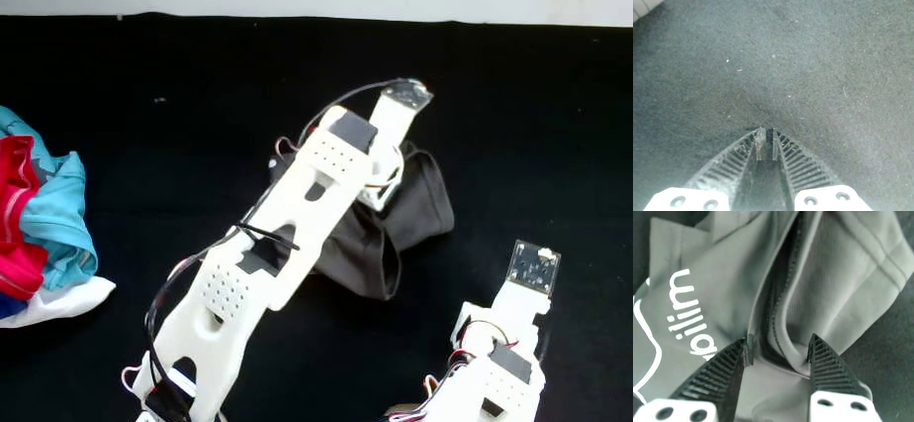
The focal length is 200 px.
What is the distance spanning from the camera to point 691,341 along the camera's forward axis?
15.9cm

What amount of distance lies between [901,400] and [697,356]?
185 mm

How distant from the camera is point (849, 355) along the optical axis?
0.574ft

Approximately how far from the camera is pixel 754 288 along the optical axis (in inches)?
5.92

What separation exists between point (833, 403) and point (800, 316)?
87 millimetres

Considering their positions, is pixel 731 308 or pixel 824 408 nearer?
pixel 824 408

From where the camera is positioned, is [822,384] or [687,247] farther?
[687,247]

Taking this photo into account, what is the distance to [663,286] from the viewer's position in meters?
0.150

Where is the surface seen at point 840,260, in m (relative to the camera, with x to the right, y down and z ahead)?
(0.049, -0.041, 0.145)

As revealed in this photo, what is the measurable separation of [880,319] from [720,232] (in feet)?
0.469

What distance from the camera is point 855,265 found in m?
0.145

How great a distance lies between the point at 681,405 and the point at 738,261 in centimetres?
10.3

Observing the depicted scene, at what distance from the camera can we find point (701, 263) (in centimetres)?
14.6

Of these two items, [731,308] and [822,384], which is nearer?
[822,384]

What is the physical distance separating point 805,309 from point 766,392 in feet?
0.261

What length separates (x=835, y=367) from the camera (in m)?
0.100

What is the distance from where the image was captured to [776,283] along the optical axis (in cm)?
14.8

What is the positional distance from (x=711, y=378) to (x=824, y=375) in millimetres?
54

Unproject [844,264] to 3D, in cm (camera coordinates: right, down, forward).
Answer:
(5.2, -3.8, 14.4)

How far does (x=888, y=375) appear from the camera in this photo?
0.177m

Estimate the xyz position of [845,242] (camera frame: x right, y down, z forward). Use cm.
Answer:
(5.2, -5.3, 14.2)
